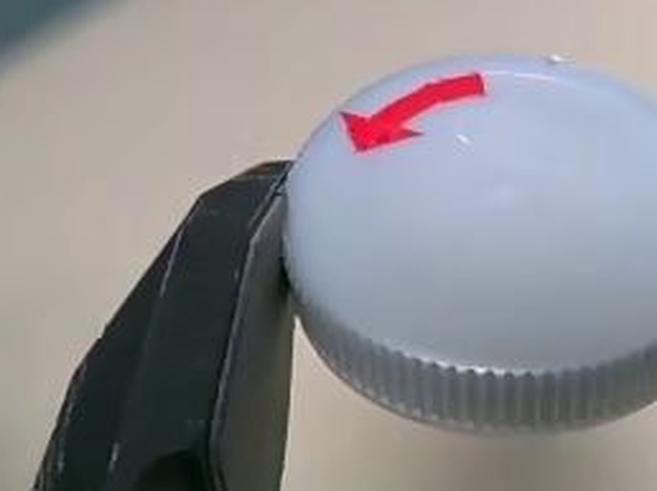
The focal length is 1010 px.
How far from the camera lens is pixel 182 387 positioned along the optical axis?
0.286ft

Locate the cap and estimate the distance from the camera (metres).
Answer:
(508,242), 0.104 metres

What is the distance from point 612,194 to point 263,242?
38 mm

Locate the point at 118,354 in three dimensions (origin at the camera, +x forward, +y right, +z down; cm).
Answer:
(9.3, -1.8, 0.9)

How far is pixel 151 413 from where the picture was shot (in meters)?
0.085

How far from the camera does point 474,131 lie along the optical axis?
0.114m

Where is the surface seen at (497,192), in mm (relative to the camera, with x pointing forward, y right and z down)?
(107, 18, -6)

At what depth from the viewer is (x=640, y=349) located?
9.9 centimetres

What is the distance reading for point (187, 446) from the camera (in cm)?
8.2

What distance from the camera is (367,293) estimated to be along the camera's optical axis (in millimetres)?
105

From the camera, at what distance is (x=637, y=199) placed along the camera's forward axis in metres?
0.106

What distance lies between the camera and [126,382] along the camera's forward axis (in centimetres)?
9.0

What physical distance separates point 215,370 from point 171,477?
0.41 inches
